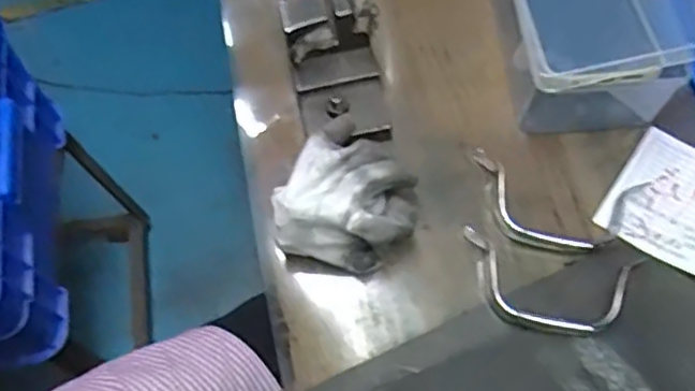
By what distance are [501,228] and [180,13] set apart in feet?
3.950

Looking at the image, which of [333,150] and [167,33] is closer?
[333,150]

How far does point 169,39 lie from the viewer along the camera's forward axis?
1491 millimetres

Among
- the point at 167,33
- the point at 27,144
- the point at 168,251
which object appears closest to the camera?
the point at 27,144

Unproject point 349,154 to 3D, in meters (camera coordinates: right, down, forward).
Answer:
(0.001, -0.027, 0.448)

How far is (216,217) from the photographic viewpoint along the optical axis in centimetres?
133.6

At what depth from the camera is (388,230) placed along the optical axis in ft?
1.411

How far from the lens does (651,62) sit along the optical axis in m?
0.442

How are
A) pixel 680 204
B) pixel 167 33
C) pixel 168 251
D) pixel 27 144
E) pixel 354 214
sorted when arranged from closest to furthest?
pixel 354 214 → pixel 680 204 → pixel 27 144 → pixel 168 251 → pixel 167 33

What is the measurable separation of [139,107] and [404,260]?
110.7 centimetres

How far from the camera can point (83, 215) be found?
1.287 metres

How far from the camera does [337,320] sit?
46.0 centimetres

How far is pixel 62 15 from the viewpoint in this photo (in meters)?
1.527

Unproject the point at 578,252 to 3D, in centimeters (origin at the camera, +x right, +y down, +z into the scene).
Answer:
(16.3, 4.0, 48.5)

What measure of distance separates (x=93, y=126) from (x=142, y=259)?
31.9 cm

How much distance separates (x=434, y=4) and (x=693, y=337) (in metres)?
0.320

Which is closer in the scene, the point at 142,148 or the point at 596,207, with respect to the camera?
the point at 596,207

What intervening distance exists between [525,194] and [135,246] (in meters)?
0.962

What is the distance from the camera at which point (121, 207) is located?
4.285 feet

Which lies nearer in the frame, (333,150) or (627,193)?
(333,150)

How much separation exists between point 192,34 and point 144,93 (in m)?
0.167

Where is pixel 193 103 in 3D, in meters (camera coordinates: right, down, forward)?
(-0.328, -0.195, 1.467)

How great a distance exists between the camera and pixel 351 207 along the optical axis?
1.416ft
